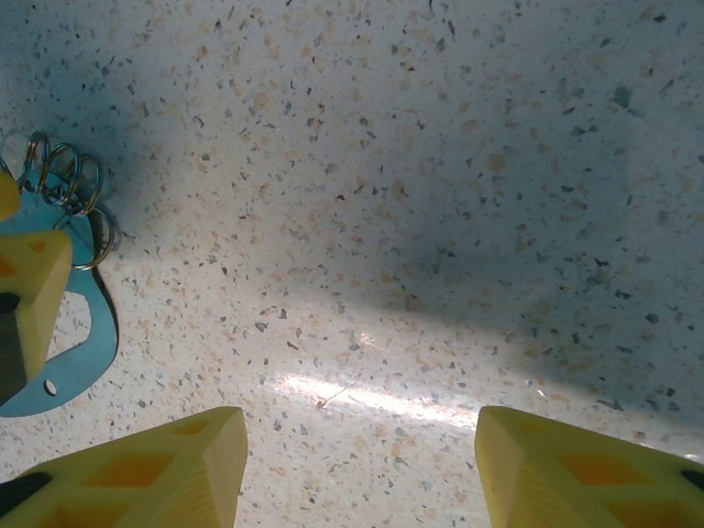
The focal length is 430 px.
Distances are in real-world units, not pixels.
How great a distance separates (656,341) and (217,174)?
0.122 m

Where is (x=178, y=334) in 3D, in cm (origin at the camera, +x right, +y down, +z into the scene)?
(-6.1, 2.3, 15.1)

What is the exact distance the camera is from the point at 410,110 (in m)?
0.104

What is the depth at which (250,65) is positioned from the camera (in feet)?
0.388

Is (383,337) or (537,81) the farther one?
(383,337)

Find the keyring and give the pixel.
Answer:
[94,330]

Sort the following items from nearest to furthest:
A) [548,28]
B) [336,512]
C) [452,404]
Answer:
[548,28] → [452,404] → [336,512]

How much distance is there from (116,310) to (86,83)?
80mm

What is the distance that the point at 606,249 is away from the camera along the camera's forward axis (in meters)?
0.094

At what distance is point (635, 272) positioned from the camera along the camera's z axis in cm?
9.2

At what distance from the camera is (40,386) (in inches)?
7.48

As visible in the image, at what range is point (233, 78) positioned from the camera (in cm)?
12.1

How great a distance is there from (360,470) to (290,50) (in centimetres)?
12.2

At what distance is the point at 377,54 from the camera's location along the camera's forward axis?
4.10 inches

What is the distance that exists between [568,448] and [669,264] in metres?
0.048

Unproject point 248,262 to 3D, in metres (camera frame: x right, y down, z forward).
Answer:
(-0.032, -0.002, 0.132)

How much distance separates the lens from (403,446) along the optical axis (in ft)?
0.407

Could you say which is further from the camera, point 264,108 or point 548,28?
point 264,108
